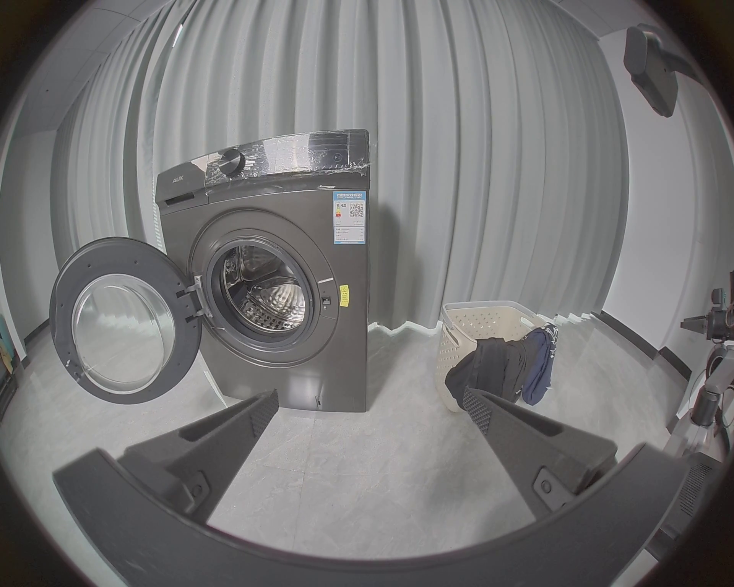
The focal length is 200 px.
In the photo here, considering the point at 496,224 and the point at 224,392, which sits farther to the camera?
the point at 496,224

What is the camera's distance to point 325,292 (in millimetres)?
468

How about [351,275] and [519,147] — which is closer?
[351,275]

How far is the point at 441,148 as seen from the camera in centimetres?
78.4

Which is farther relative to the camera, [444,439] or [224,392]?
[224,392]

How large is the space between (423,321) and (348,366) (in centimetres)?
73.5

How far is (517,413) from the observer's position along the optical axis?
62 mm

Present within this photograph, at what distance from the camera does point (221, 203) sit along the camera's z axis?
371 millimetres

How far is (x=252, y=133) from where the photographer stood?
2.434ft

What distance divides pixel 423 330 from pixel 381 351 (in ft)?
1.05

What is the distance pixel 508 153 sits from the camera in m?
0.77

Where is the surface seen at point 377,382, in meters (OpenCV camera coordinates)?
(0.047, 0.384, 0.807)

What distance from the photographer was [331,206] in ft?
1.25

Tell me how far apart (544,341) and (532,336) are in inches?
1.76

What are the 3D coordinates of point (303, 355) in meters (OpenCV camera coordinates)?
(-0.178, 0.181, 0.541)

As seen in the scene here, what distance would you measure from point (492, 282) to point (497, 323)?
392 millimetres

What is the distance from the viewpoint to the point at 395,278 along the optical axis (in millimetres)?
1022
